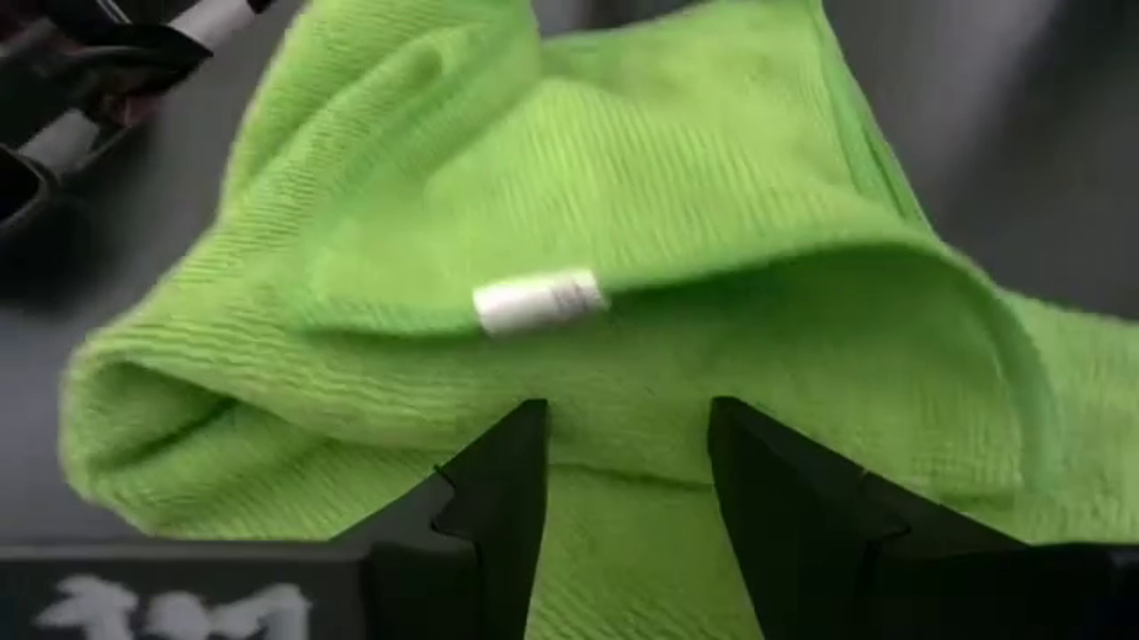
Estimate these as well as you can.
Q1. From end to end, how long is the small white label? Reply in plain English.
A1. I'd guess 2.1 cm.

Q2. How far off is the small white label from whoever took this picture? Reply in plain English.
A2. I'd estimate 9.5 cm.

